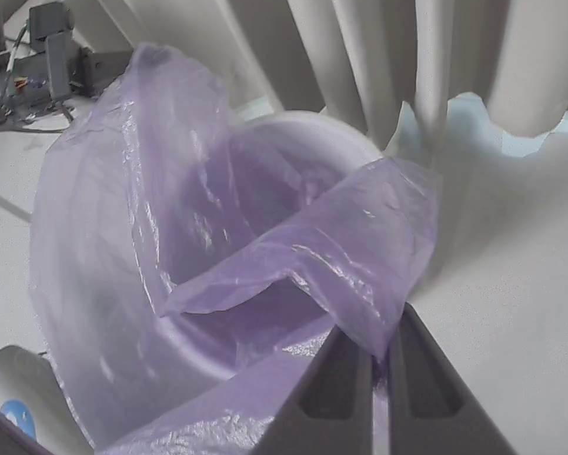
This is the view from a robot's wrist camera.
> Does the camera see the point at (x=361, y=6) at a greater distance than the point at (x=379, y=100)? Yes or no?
No
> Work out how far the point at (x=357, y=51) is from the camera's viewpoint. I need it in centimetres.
30.4 cm
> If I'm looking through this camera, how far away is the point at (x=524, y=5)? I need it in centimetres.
20.3 cm
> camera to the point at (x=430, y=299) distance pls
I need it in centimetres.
41.1 cm
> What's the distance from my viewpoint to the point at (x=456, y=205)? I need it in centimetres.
43.6 cm
